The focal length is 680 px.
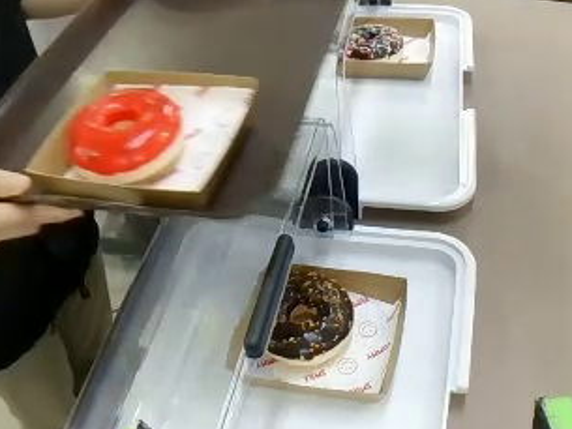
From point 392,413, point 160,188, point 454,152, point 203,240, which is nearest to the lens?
point 160,188

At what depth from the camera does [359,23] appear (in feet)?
3.204

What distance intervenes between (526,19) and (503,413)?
0.694 m

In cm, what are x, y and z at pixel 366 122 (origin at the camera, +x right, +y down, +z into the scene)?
(10.0, -11.4, 83.6)

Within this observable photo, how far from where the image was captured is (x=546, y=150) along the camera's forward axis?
784mm

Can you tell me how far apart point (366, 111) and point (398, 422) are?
0.430 m

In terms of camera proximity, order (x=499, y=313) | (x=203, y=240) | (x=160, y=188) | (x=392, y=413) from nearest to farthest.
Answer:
(x=160, y=188)
(x=392, y=413)
(x=499, y=313)
(x=203, y=240)

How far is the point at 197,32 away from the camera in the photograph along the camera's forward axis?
0.625 m

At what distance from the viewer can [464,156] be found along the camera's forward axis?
0.747 metres

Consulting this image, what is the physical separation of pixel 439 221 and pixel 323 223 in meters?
0.135

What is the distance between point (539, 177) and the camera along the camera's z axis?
75.5 cm

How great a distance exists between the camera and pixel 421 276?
651 millimetres

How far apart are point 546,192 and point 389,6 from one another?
17.03 inches

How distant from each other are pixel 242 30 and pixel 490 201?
330mm

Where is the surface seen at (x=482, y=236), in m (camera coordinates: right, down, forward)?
(0.207, 0.023, 0.696)

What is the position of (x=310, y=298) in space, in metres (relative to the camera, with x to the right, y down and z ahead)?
(0.022, 0.077, 0.616)

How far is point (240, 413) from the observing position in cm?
57.2

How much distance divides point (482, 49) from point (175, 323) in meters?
0.617

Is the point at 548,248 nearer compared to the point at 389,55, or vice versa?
the point at 548,248

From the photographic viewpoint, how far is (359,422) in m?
0.554

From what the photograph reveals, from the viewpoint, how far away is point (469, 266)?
634mm

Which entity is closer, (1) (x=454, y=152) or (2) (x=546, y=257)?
(2) (x=546, y=257)

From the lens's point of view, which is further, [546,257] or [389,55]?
[389,55]
